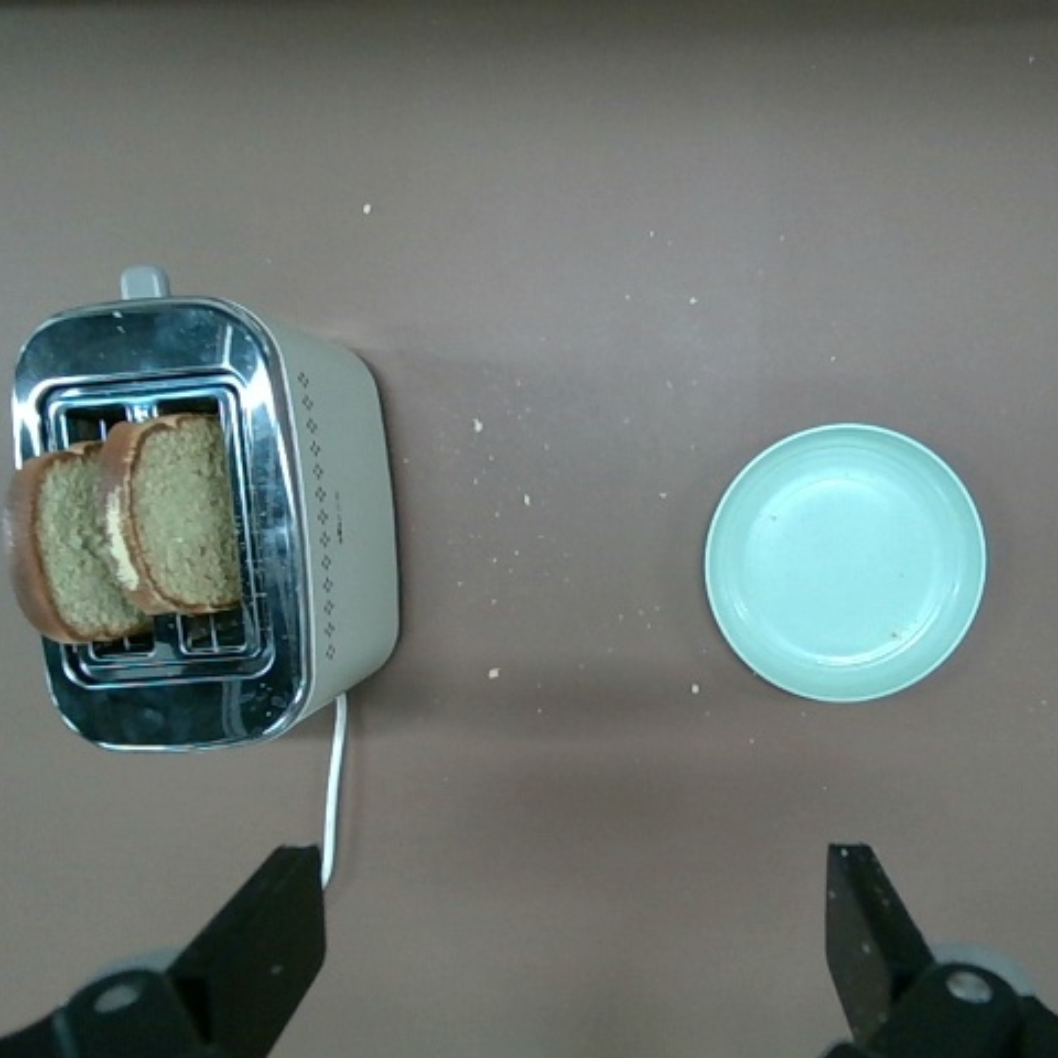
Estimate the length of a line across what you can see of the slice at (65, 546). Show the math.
True size: about 9.7 cm
Endpoints: (40, 457), (91, 639)
Apparent size = sqrt((91 - 40)^2 + (639 - 457)^2) = 189 px
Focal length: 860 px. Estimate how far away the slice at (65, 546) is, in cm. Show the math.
Depth = focal length * true size / apparent size = 860 * 9.7 / 189 = 44.1 cm
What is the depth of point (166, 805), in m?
0.662
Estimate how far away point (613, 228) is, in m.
0.620
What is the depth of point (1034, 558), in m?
0.625
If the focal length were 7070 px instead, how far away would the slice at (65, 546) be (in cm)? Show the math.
Depth = focal length * true size / apparent size = 7070 * 9.7 / 189 = 362.9 cm
